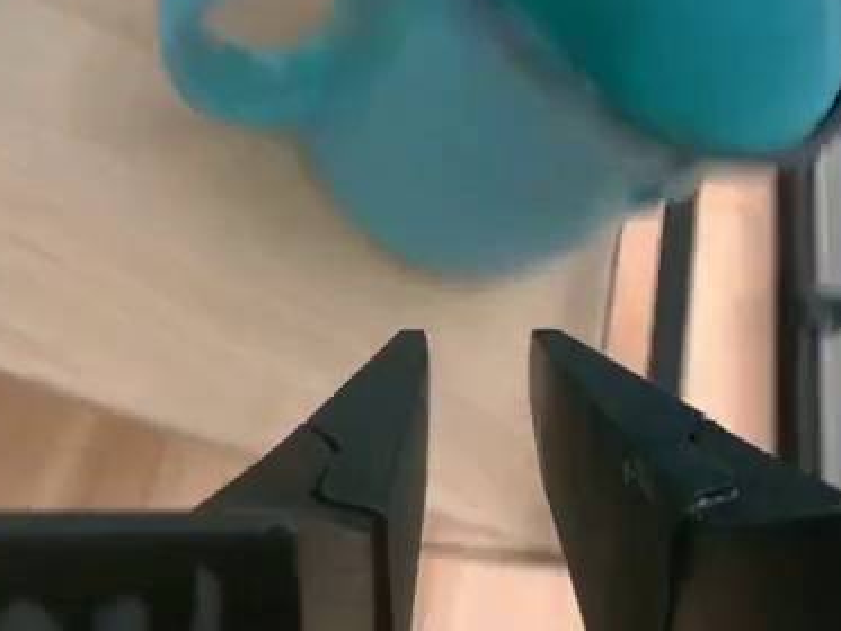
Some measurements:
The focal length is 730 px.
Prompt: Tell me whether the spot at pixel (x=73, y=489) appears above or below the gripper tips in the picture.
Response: below

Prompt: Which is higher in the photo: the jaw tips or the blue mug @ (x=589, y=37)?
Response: the blue mug @ (x=589, y=37)

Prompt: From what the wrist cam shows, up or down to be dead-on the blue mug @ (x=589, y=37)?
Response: up

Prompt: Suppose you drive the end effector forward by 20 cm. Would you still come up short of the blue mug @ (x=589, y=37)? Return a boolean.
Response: false

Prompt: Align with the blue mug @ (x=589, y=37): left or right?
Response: right

